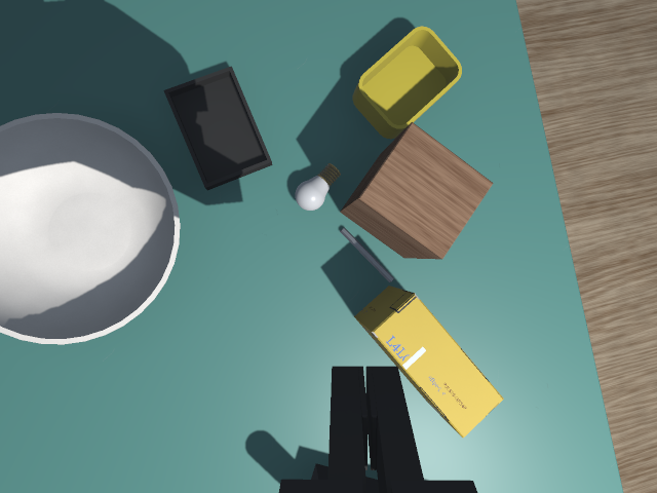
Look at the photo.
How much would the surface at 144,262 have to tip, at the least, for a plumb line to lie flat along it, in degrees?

55

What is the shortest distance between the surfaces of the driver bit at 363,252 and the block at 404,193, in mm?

7

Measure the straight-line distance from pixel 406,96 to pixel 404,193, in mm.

110

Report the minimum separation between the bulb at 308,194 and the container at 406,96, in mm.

44

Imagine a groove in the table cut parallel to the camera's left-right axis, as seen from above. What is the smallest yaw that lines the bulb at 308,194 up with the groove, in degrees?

48

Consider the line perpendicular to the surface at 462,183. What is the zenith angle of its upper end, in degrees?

0

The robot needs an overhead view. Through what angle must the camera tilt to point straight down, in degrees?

7

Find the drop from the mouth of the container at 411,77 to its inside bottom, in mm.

22

